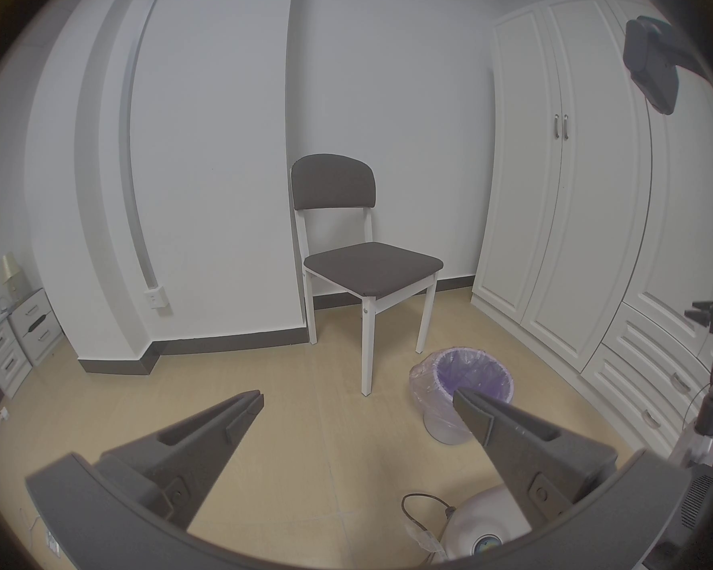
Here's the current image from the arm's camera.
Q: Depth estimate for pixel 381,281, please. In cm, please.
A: Roughly 54.1 cm from the viewpoint.
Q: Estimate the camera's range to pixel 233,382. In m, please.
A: Estimated at 0.708 m.
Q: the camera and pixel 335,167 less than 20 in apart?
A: no
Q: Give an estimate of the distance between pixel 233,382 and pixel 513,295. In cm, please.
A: Straight line: 138.6 cm.
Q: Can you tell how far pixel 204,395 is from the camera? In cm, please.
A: 63.2 cm or so.
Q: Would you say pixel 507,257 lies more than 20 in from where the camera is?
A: yes
